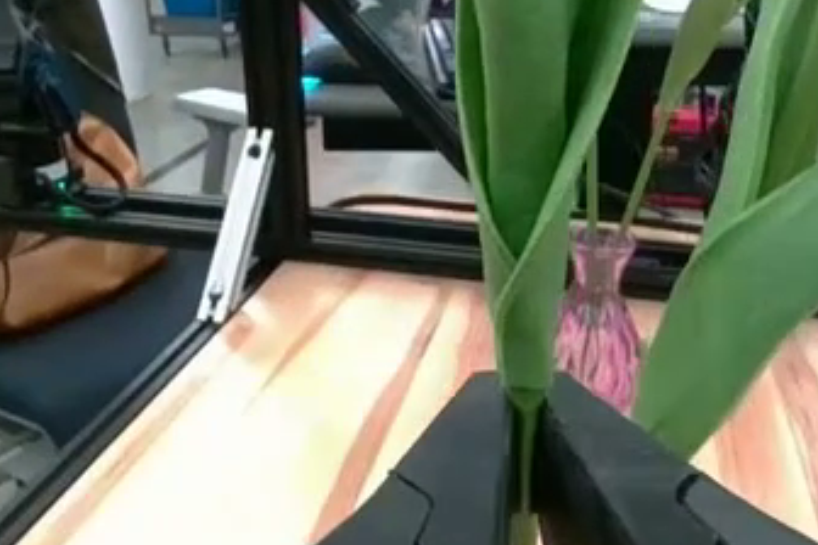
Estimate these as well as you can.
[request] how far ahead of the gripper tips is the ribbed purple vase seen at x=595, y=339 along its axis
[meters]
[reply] 0.288
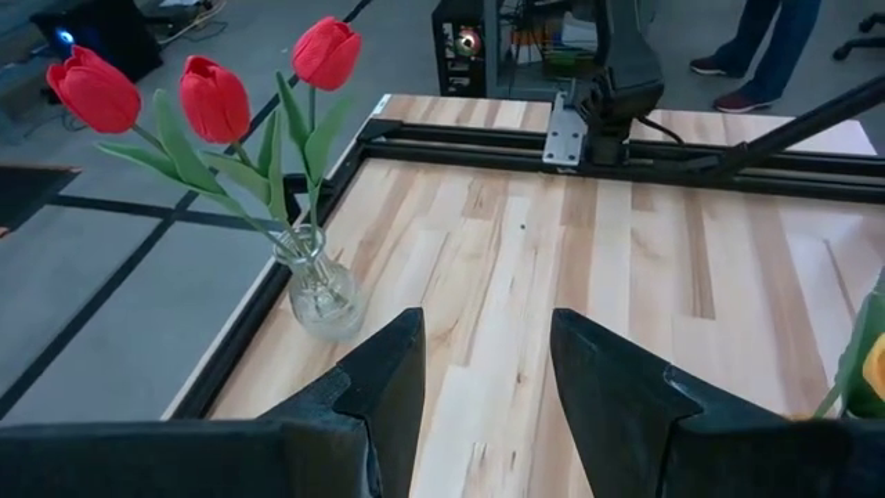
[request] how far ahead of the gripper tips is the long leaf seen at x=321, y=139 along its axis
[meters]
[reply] 0.241
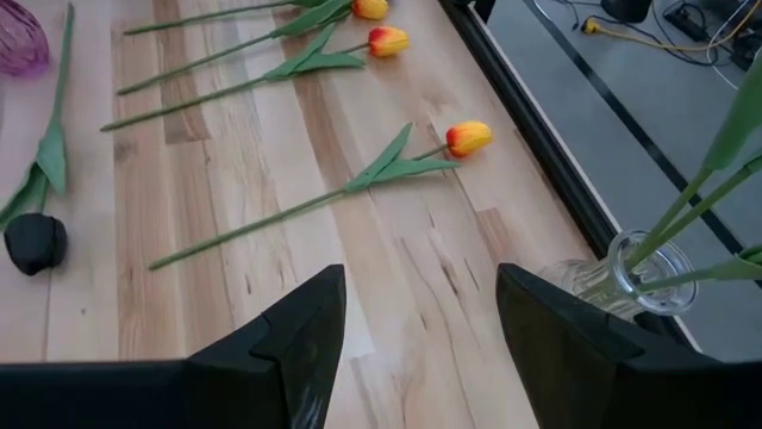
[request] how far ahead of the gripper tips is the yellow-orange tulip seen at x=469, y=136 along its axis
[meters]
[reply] 0.285
